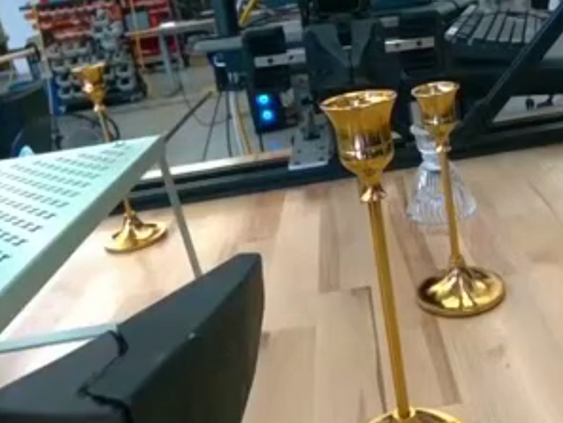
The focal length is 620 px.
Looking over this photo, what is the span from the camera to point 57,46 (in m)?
3.758

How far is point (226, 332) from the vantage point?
8.8cm

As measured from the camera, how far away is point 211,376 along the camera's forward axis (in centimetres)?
8.3

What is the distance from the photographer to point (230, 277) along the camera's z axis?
0.097 m

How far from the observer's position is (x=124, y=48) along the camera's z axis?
3.800 m

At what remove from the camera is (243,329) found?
0.315 ft

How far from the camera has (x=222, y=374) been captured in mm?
88

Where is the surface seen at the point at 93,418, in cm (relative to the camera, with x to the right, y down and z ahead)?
(-1.6, 1.8, 5.9)

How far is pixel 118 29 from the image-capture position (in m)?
3.782

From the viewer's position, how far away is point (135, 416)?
6.4 centimetres

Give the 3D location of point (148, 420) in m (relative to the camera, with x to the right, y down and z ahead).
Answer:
(-0.013, 0.021, 0.067)
